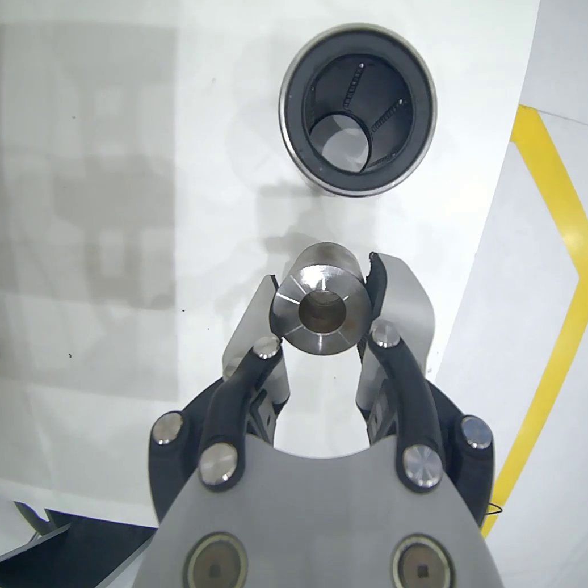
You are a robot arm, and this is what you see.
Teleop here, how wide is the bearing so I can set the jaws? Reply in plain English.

Probably around 51 mm.

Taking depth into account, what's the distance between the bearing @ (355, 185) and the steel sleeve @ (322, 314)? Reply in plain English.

Close to 47 mm.

